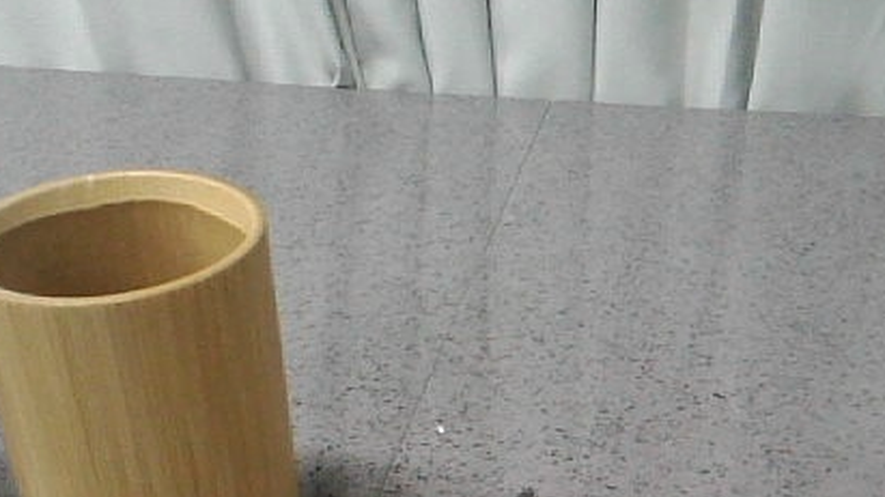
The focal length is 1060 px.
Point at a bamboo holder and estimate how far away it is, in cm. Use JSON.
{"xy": [52, 274], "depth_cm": 32.1}
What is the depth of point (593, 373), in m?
0.461
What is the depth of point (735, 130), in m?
0.708
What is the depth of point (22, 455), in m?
0.289
